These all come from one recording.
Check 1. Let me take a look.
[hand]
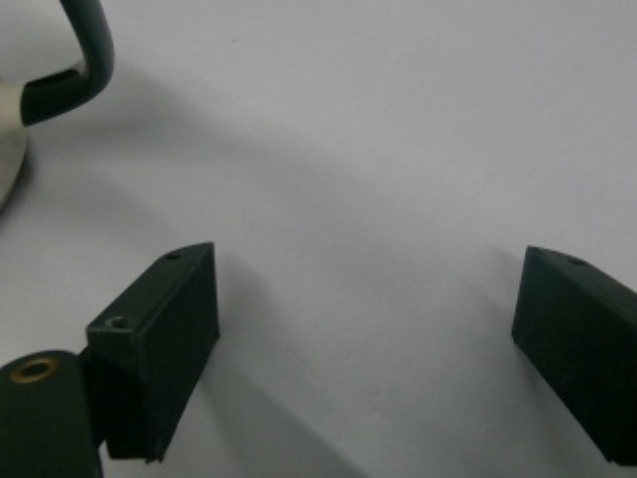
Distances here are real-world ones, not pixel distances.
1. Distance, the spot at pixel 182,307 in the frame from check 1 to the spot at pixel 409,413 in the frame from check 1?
Approximately 2.1 inches.
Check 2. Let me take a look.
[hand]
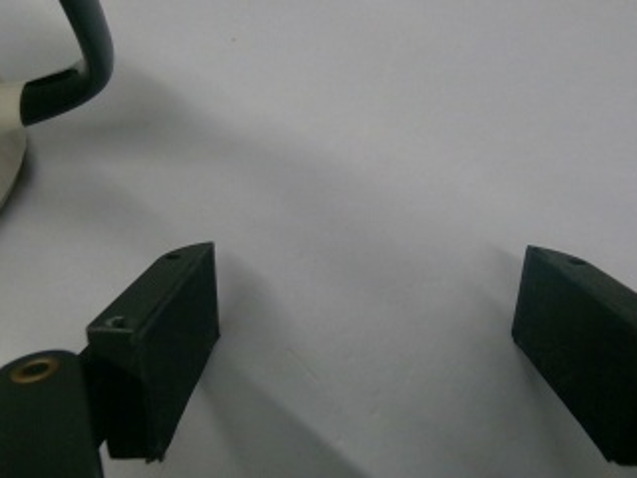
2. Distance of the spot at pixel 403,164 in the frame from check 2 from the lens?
It's about 5.0 inches away.
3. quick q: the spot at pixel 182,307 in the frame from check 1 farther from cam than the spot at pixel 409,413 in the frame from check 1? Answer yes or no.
no
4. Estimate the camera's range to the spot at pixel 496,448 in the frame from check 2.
The depth is 3.5 inches.
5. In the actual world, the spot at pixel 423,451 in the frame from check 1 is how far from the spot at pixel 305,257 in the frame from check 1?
Close to 2.0 inches.
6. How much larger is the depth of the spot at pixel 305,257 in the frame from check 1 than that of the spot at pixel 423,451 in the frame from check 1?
Estimated 0.9 inches.
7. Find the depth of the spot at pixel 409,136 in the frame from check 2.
Its depth is about 5.3 inches.
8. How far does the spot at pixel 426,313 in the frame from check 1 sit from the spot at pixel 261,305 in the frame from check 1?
My estimate is 1.6 inches.
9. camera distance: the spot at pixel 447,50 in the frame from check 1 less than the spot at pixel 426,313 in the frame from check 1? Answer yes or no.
no
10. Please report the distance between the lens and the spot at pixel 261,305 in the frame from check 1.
Approximately 4.2 inches.
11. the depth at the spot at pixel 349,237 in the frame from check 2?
About 4.5 inches.
